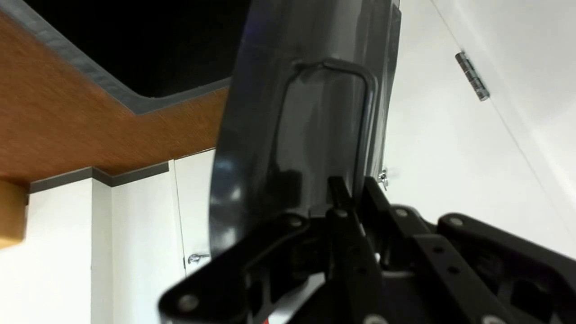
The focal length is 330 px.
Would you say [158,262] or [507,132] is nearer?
[507,132]

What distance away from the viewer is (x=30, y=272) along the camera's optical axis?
2.393 meters

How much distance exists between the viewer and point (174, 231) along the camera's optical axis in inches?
100.63

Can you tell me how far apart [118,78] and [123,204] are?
2407 mm

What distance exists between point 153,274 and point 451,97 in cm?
235.3

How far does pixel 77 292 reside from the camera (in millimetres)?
2246

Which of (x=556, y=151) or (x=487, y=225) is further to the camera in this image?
(x=556, y=151)

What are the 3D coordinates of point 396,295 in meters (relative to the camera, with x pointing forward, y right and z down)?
(0.088, 0.028, 0.035)

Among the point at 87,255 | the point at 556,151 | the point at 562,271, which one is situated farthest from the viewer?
the point at 87,255

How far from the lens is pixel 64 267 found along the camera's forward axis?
2.354m

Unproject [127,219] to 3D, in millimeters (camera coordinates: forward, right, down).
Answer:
(2661, -1314, 455)

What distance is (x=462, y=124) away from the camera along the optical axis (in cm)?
84.9

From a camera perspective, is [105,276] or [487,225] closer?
[487,225]

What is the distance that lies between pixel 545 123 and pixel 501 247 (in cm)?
69.3

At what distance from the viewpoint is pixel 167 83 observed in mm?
652

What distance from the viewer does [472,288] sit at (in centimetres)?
8.0

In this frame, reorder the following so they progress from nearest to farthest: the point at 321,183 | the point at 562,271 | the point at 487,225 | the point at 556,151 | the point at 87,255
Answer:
the point at 562,271, the point at 487,225, the point at 321,183, the point at 556,151, the point at 87,255

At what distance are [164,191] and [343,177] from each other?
2777 mm

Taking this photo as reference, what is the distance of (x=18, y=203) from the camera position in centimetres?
268.7

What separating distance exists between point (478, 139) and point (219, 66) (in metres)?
0.638

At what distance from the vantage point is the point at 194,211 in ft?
8.461

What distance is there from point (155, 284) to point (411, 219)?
265.1cm

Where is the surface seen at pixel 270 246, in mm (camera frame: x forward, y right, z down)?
(106, -6, 27)
